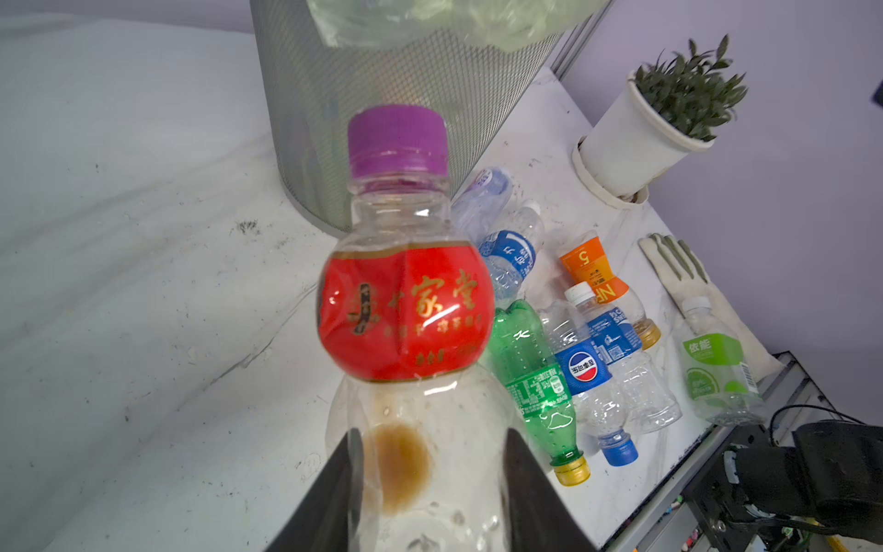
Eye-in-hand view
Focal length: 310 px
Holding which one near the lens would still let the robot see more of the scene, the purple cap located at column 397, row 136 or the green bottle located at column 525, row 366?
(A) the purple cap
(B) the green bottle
A

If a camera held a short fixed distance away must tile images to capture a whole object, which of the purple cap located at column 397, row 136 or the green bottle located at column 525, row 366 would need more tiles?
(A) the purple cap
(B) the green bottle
B

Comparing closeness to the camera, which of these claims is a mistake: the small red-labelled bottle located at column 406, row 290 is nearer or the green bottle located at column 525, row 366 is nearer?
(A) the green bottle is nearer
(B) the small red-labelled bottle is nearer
A

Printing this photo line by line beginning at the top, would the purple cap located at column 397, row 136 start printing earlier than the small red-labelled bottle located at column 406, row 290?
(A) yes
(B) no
A

